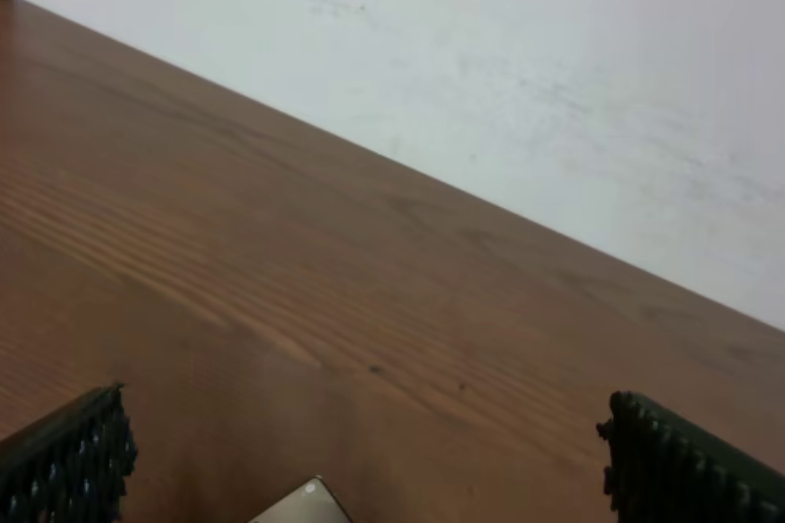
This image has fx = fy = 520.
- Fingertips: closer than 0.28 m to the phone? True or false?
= true
